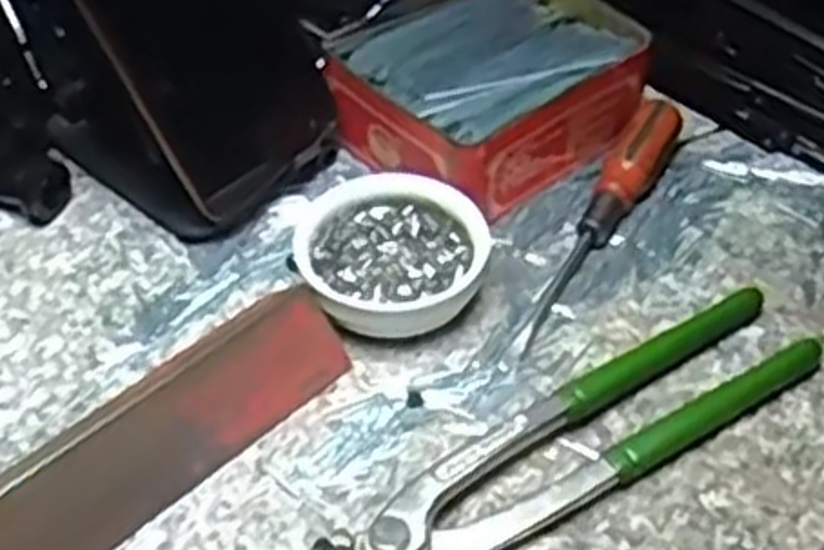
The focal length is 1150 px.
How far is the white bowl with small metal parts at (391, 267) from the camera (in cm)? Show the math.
Opposite edges: (290, 251), (492, 251)
Real size across the line of sight ≈ 7.8 cm
Size in pixels = 492 - 290 = 202 px
Depth = focal length · real size / size in pixels = 1150 · 7.8 / 202 = 44.4 cm
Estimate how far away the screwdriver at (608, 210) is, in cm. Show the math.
Opposite edges: (681, 114), (521, 355)
Real size across the line of sight ≈ 11.8 cm
Size in pixels = √((681 - 521)² + (355 - 114)²) = 289 px
Depth = focal length · real size / size in pixels = 1150 · 11.8 / 289 = 47.0 cm
